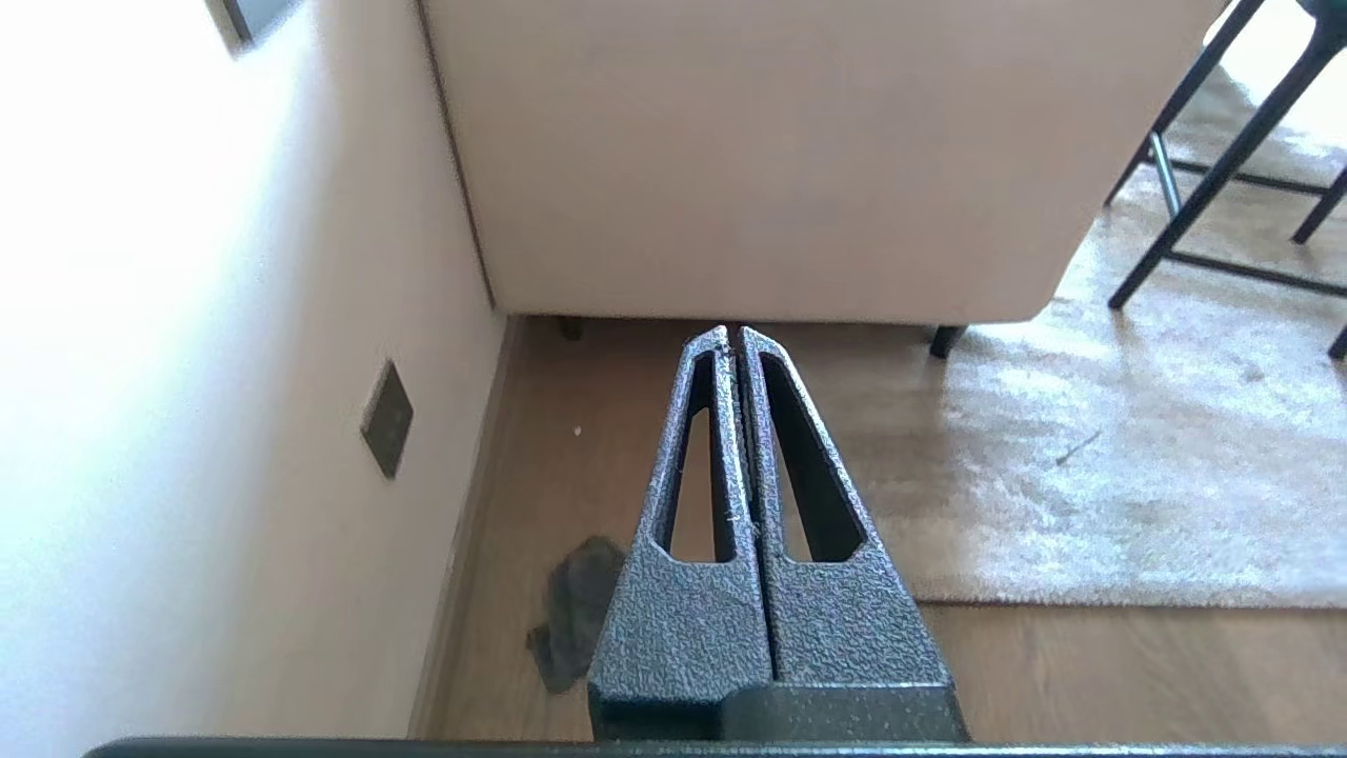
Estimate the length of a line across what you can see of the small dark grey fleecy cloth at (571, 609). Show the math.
True span ≈ 20.5 cm
Edges: (545, 686), (598, 536)
Apparent span = √((598 − 545)² + (686 − 536)²) = 159 px
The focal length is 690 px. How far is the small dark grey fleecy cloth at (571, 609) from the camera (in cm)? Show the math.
Distance from the camera = focal length × true span ÷ apparent span = 690 × 20.5 ÷ 159 = 89.0 cm
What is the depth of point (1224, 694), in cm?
85.0
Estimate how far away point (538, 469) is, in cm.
103.8
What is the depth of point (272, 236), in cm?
44.9
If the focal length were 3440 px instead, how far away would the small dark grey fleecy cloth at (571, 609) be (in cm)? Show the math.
Distance from the camera = focal length × true span ÷ apparent span = 3440 × 20.5 ÷ 159 = 443.5 cm
